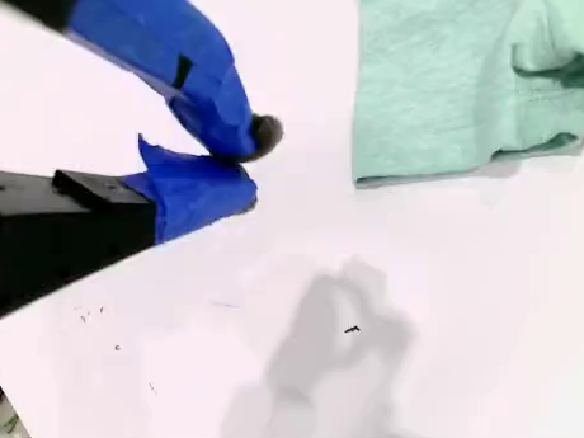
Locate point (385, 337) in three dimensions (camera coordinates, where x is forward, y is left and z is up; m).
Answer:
(0.166, -0.031, -0.039)

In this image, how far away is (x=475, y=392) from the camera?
0.151 m

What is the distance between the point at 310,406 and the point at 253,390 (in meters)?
0.024

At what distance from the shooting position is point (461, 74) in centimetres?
16.0

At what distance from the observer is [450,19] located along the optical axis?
0.162m

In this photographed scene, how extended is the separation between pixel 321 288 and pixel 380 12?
99 mm

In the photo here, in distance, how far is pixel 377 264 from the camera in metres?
0.171

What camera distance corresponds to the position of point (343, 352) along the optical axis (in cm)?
17.3

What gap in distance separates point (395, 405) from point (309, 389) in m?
0.031

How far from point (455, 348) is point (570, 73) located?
0.088m

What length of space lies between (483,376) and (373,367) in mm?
34

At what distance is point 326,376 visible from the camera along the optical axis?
0.174m

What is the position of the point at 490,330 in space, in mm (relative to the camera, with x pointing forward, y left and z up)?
(151, -59, -33)

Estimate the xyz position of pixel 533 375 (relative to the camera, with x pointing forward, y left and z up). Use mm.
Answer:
(144, -69, -44)

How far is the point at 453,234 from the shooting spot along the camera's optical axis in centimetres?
15.9

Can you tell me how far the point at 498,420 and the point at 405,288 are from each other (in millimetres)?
46

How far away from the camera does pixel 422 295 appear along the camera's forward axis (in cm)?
16.2

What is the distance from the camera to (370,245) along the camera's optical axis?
173 millimetres
